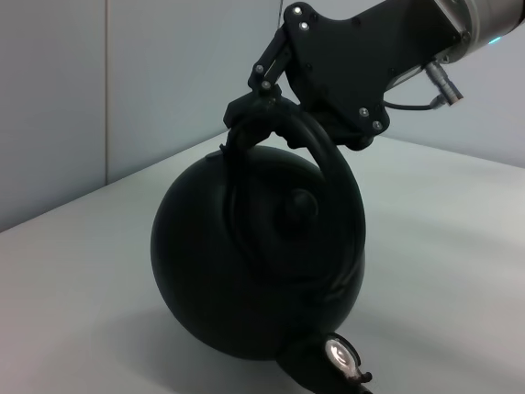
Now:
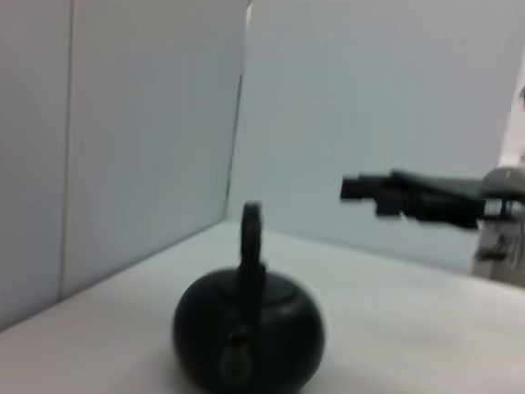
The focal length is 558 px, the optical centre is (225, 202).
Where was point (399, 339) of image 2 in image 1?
[442, 236]
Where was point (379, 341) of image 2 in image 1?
[420, 238]
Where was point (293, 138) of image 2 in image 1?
hidden
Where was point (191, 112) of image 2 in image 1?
[228, 1]
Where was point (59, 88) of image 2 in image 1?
out of view
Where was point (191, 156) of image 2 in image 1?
[228, 50]
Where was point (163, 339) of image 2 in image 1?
hidden
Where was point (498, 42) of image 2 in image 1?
out of view
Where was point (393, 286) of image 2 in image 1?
[436, 186]
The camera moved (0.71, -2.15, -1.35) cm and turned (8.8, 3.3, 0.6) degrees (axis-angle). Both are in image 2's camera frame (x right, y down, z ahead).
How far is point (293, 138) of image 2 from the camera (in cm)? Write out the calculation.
Match in image 1: hidden, so can't triangulate
Depth: about 88.9 cm
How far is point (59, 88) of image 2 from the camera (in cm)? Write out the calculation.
Match in image 1: out of view, so can't triangulate
Depth: about 53.3 cm
